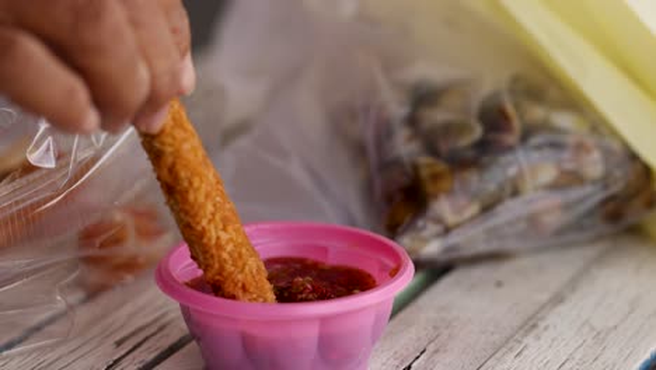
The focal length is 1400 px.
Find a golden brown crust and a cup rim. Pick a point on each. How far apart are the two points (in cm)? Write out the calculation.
Golden brown crust: pixel (205, 212), depth ≈ 41.2 cm
Cup rim: pixel (285, 309), depth ≈ 40.9 cm
Difference across the image ≈ 3.7 cm
Depth difference = 41.2 - 40.9 = 0.3 cm
Total distance = √(difference across the image² + depth difference²) = √(3.7² + 0.3²) = 3.7 cm
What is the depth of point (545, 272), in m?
0.553
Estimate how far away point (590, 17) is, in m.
0.551
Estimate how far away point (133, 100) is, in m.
0.368
